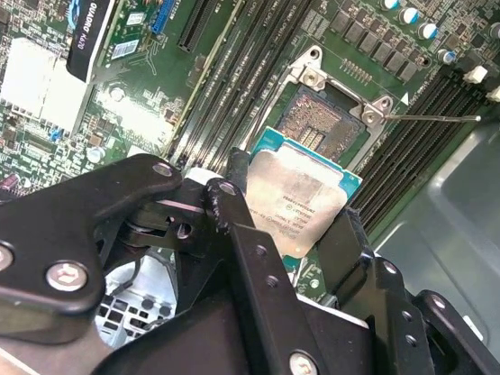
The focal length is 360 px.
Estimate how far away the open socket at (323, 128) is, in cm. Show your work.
Real span ≈ 5.0 cm
Edges: (288, 106), (351, 145)
Apparent span = √((351 - 288)² + (145 - 106)²) = 74 px
Depth = focal length × real span / apparent span = 360 × 5.0 / 74 = 24.3 cm
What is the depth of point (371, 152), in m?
0.25
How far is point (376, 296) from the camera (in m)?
0.10
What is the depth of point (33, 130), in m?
0.24
